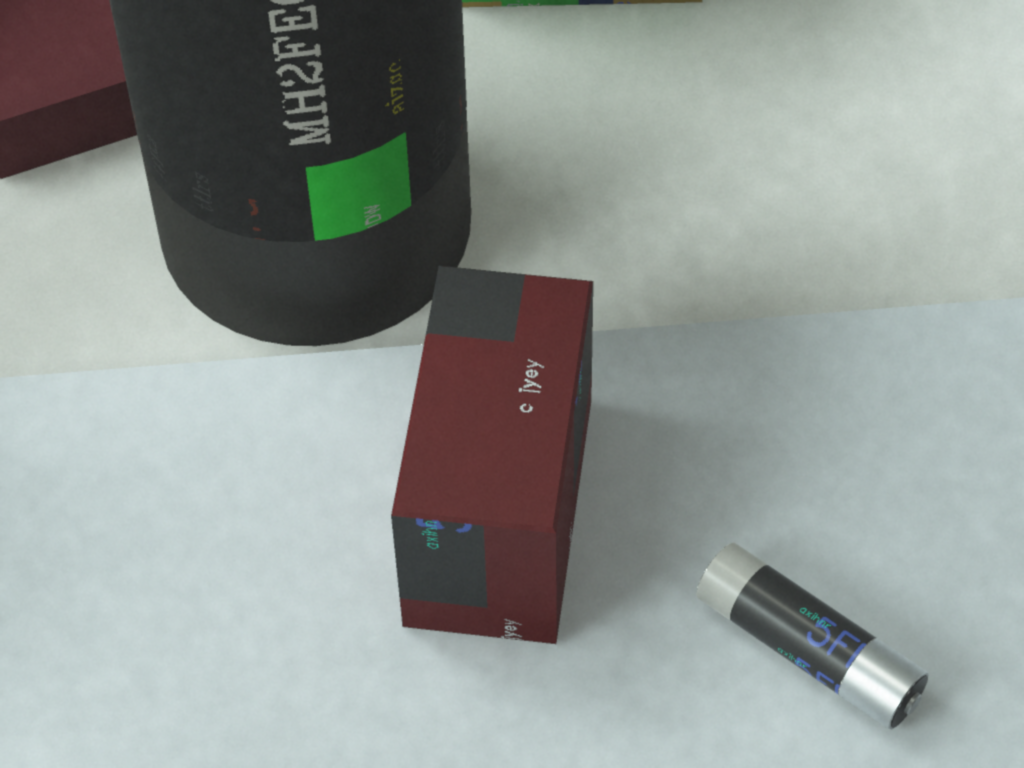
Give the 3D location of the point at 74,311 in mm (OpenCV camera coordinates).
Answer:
(-104, -17, 616)

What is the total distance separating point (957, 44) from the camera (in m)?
0.660

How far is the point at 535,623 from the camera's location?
0.542 m

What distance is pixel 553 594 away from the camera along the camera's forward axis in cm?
53.1

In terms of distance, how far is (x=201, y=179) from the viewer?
567 millimetres

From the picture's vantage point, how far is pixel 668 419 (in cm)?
58.2

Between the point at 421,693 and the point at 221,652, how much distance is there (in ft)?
0.144

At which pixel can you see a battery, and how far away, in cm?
(812,635), 53.4 cm

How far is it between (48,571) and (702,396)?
0.493ft

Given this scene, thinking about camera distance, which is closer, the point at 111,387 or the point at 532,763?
the point at 532,763

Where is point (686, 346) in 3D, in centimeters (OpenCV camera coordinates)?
(4.0, -0.9, 59.3)

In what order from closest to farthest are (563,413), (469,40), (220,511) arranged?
(563,413)
(220,511)
(469,40)

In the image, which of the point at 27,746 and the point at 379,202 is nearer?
the point at 27,746

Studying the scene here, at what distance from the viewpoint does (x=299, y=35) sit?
522 mm

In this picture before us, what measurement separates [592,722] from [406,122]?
5.29 inches

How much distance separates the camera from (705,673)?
545 millimetres

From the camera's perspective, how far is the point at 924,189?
63.3cm

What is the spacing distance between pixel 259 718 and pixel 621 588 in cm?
8.2
